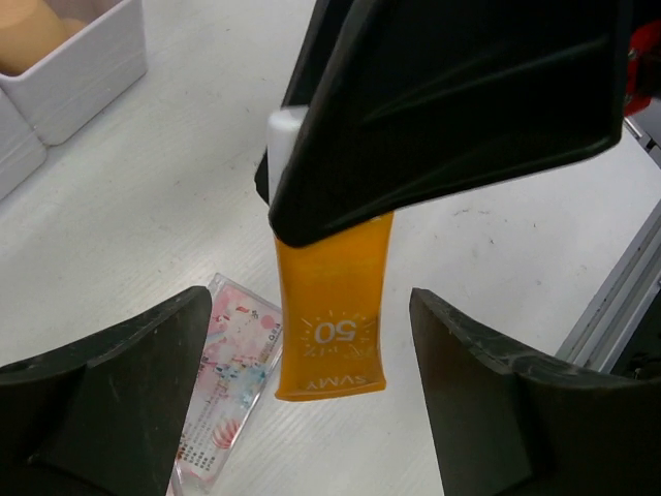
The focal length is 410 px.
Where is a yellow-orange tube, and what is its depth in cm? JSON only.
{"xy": [331, 300], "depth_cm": 11.5}
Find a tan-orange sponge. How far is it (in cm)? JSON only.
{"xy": [31, 31], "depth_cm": 19.6}
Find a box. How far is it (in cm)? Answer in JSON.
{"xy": [77, 72], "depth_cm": 22.4}
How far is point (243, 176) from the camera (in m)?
0.292
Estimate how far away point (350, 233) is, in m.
0.107
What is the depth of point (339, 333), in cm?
11.9
